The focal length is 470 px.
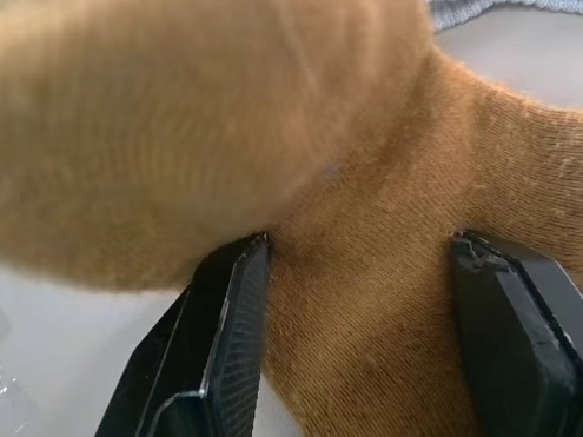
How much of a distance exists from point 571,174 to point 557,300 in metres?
0.036

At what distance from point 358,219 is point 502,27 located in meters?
0.077

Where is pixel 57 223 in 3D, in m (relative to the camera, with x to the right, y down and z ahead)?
(-0.032, 0.001, 0.066)

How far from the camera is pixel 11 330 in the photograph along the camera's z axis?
0.124 m

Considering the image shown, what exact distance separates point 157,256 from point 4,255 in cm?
2.2

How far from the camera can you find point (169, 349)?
0.217ft

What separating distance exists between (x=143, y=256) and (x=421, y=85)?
69 millimetres

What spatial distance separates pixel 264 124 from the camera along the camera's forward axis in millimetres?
66

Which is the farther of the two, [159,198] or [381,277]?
[381,277]

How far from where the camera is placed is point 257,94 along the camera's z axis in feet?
0.200

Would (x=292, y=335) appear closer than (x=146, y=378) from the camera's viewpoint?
No

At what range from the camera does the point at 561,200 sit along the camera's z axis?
0.089m

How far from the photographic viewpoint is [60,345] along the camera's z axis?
11.6 centimetres

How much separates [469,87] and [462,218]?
0.106 ft

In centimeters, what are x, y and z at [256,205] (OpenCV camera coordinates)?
(-0.6, -0.2, 8.3)

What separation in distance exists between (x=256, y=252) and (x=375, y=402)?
0.037 m

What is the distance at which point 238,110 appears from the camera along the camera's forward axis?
0.061 m

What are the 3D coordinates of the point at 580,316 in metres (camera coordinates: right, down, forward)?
(0.040, 0.014, 0.063)

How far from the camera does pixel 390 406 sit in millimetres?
88

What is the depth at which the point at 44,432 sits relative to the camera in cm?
11.0

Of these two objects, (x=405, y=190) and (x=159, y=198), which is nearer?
(x=159, y=198)
